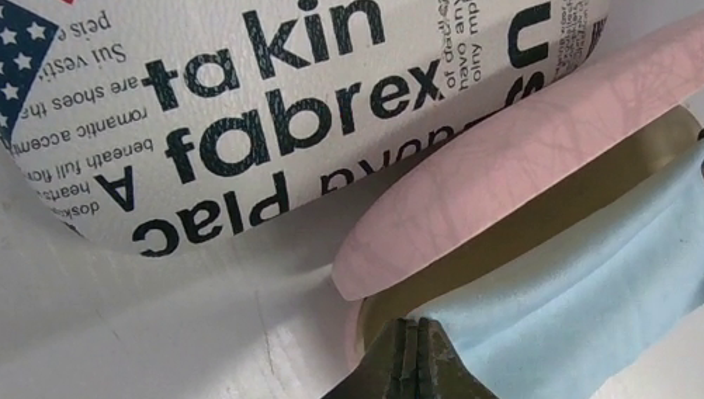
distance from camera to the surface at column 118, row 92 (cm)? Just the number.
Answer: 11.1
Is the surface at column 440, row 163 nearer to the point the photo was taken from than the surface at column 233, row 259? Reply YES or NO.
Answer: YES
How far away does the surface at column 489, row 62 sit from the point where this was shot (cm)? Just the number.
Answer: 14.8
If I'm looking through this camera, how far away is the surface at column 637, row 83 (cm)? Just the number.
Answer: 12.3
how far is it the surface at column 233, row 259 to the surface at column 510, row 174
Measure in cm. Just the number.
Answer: 7.7
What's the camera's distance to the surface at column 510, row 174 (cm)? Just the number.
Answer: 11.3
